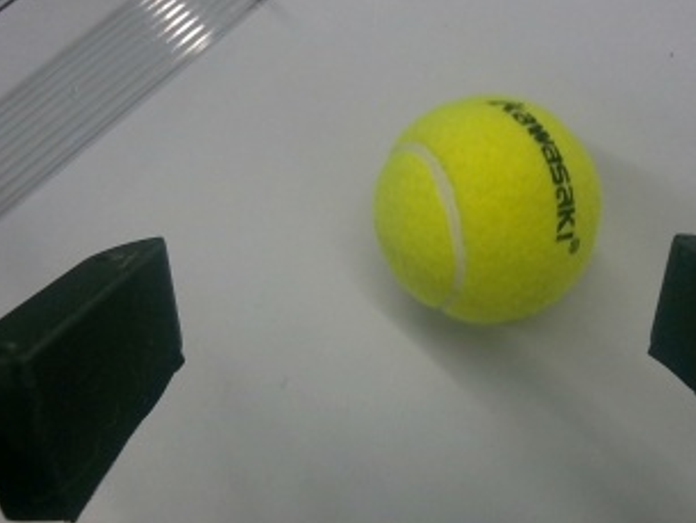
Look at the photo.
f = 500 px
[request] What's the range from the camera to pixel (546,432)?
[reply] 0.148 m
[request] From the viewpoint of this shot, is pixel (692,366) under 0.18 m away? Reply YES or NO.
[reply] YES
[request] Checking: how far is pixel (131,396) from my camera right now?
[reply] 0.075 m
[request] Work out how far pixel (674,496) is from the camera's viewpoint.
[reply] 0.131 m
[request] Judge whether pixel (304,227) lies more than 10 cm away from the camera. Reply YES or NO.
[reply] YES
